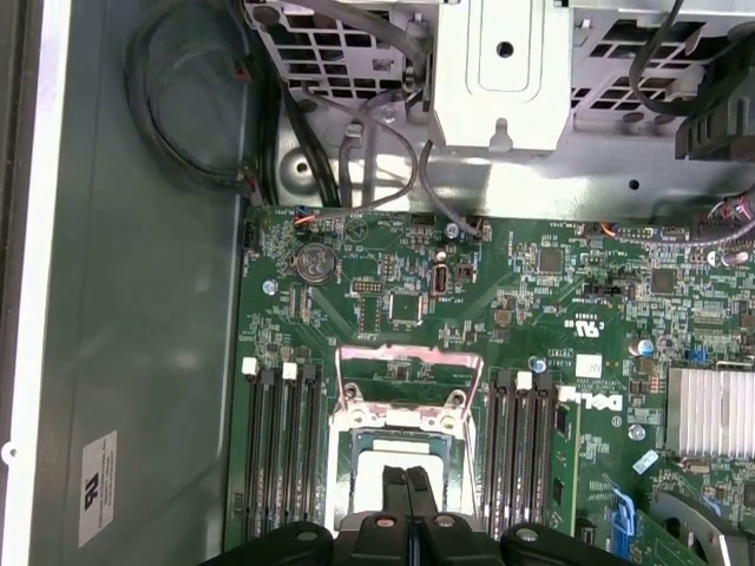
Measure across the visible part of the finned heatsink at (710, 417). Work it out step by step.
Physical size: about 4.1 cm
Endpoints: (709, 456), (713, 371)
Size in pixels = sqrt((713 - 709)^2 + (456 - 371)^2) = 85 px
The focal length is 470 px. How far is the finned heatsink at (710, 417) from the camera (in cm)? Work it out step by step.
Depth = focal length * physical size / size in pixels = 470 * 4.1 / 85 = 22.7 cm
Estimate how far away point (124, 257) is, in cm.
14.8
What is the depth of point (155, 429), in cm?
17.5
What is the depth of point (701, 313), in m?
0.239
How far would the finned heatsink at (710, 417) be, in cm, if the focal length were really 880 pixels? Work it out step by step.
Depth = focal length * physical size / size in pixels = 880 * 4.1 / 85 = 42.4 cm
